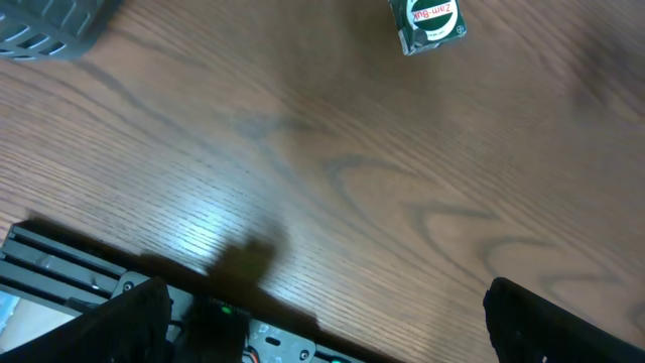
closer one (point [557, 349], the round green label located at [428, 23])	point [557, 349]
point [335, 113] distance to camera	0.35 m
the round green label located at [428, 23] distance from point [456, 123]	0.11 m
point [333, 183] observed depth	0.35 m
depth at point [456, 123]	0.37 m
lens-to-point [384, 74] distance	0.35 m
